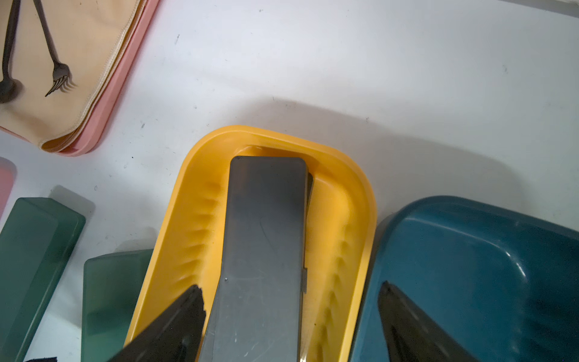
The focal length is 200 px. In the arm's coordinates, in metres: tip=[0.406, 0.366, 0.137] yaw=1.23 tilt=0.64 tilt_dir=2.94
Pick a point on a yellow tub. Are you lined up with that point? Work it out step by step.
Yellow tub: at (340, 223)
Going straight down, the gripper lands at: (299, 265)
Gap right in the picture ~ 0.039 m
Gap up in the picture ~ 0.029 m
Picture right, in the arm's axes = (cos(yaw), sin(yaw)) = (cos(1.23), sin(1.23)) = (0.334, 0.942)
Picture up, in the arm's axes = (-sin(yaw), cos(yaw)) = (-0.942, 0.334)
Move = gap right * picture right + gap up * picture up = 0.039 * (0.334, 0.942) + 0.029 * (-0.942, 0.334) = (-0.014, 0.046) m
New position = tip + move = (0.406, 0.366) + (-0.014, 0.046) = (0.392, 0.412) m
Distance to move = sqrt((-0.014)**2 + 0.046**2) = 0.048 m
Lined up (within 0.02 m)? 0.048 >= 0.02, so no
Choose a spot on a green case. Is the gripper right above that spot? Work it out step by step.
Green case: at (115, 272)
Going straight down, the gripper lands at: (299, 265)
Gap right in the picture ~ -0.187 m
Gap up in the picture ~ -0.018 m
Picture right, in the arm's axes = (cos(yaw), sin(yaw)) = (cos(1.23), sin(1.23)) = (0.334, 0.942)
Picture up, in the arm's axes = (-sin(yaw), cos(yaw)) = (-0.942, 0.334)
Move = gap right * picture right + gap up * picture up = -0.187 * (0.334, 0.942) + (-0.018) * (-0.942, 0.334) = (-0.046, -0.182) m
New position = tip + move = (0.406, 0.366) + (-0.046, -0.182) = (0.360, 0.184) m
Distance to move = sqrt((-0.046)**2 + (-0.182)**2) = 0.188 m
Lined up (within 0.02 m)? 0.188 >= 0.02, so no
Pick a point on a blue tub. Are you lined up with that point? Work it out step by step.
Blue tub: at (483, 264)
Going straight down, the gripper lands at: (299, 265)
Gap right in the picture ~ 0.168 m
Gap up in the picture ~ -0.007 m
Picture right, in the arm's axes = (cos(yaw), sin(yaw)) = (cos(1.23), sin(1.23)) = (0.334, 0.942)
Picture up, in the arm's axes = (-sin(yaw), cos(yaw)) = (-0.942, 0.334)
Move = gap right * picture right + gap up * picture up = 0.168 * (0.334, 0.942) + (-0.007) * (-0.942, 0.334) = (0.063, 0.156) m
New position = tip + move = (0.406, 0.366) + (0.063, 0.156) = (0.469, 0.522) m
Distance to move = sqrt(0.063**2 + 0.156**2) = 0.168 m
Lined up (within 0.02 m)? 0.168 >= 0.02, so no
